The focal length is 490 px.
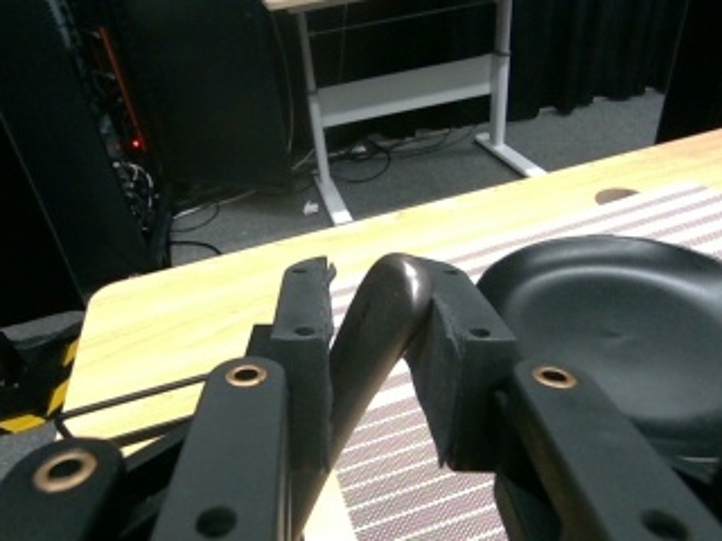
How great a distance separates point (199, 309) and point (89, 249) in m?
1.152

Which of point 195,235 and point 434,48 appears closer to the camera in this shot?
point 195,235

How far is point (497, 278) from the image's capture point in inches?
15.85

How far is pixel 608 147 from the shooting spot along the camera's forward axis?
2.017 m

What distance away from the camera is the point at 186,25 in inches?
58.00

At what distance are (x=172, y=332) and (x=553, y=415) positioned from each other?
0.409 m

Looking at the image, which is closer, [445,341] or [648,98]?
[445,341]

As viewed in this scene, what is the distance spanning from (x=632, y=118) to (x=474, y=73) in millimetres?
812

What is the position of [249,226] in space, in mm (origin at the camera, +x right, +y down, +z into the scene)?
(-413, -162, 1782)

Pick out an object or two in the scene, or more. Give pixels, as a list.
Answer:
- curved dark handle (384, 323)

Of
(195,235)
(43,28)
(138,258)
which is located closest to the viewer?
(43,28)

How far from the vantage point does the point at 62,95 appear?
3.798ft

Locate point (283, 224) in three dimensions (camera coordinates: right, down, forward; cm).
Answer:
(-28.5, -16.7, 176.5)

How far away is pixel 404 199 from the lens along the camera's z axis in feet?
5.984

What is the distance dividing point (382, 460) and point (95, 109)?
65.40 inches

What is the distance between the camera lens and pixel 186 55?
5.059 ft

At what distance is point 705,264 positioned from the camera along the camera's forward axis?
0.392 metres

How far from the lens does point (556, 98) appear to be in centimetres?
231.6
